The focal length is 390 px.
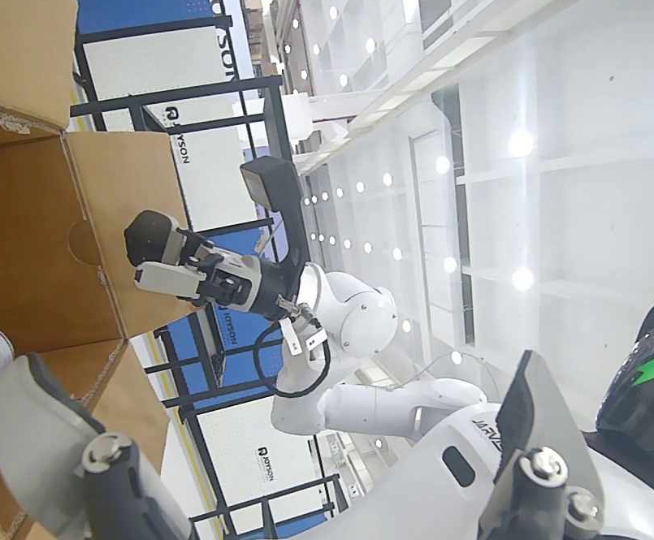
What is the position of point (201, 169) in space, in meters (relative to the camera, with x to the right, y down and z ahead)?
(-0.947, -0.750, 3.090)

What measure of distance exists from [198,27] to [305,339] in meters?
3.188

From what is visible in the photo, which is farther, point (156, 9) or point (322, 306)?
point (156, 9)

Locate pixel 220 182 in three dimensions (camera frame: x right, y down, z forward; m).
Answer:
(-0.814, -0.663, 3.132)

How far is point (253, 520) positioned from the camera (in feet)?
11.296

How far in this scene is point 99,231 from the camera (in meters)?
0.436

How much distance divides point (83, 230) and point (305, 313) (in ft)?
0.846

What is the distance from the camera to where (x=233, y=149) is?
310.8 centimetres

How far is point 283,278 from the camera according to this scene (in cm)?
39.0

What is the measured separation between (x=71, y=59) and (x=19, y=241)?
18.6cm

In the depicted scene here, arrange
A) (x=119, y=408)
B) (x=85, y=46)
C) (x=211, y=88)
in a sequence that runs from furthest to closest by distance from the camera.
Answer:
(x=85, y=46) > (x=211, y=88) > (x=119, y=408)

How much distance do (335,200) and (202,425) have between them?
501.7 cm

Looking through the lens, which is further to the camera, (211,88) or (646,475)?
(211,88)

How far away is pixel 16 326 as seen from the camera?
0.421 meters

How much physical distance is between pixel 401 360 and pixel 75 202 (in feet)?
21.255

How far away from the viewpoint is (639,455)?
1.405ft

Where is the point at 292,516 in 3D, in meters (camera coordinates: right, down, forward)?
(-0.355, 2.433, 3.520)

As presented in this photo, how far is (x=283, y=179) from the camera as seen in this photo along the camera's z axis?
33.6 centimetres

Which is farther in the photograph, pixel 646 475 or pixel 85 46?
pixel 85 46

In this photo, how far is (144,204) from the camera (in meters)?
0.481

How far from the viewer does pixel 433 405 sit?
67.1 cm

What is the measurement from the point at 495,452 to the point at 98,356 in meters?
0.450

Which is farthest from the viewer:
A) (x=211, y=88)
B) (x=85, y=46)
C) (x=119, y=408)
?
(x=85, y=46)
